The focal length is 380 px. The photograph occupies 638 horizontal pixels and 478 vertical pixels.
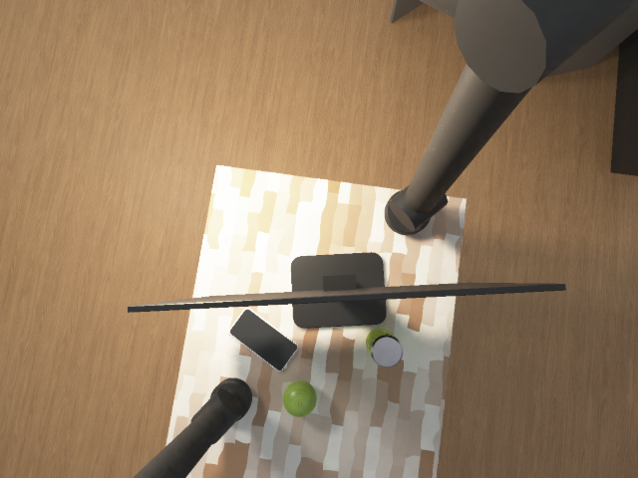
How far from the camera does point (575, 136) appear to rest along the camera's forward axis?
5.148 ft

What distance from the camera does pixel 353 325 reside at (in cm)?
89.1

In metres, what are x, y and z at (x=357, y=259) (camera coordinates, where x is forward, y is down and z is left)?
(0.907, 0.049, -0.091)

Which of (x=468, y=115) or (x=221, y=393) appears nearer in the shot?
(x=468, y=115)

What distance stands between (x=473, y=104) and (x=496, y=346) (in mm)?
1368

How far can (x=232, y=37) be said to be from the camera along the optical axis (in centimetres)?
167.2

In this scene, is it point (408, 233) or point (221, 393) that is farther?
point (408, 233)

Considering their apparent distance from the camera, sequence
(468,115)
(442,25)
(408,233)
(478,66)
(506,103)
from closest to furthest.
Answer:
1. (478,66)
2. (506,103)
3. (468,115)
4. (408,233)
5. (442,25)

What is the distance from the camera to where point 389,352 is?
773 mm

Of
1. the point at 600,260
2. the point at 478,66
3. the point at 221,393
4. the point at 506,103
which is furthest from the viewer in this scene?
the point at 600,260

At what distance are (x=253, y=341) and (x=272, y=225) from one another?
27.8cm

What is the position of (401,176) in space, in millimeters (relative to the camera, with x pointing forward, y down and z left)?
(1577, -257, -340)

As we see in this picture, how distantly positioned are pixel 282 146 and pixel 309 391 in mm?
1069

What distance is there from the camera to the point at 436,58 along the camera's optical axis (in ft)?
5.34

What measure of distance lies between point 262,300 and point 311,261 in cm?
44.7

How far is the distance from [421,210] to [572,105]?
1.30 m

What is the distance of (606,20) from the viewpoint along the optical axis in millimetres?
256

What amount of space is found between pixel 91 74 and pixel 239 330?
1466 millimetres

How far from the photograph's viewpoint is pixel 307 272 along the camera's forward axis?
908mm

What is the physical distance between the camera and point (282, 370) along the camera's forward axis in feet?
2.94

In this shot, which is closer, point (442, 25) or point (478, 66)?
point (478, 66)

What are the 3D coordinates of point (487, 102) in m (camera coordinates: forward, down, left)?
(0.348, -0.125, -0.154)

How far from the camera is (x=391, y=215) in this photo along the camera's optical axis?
2.922 ft
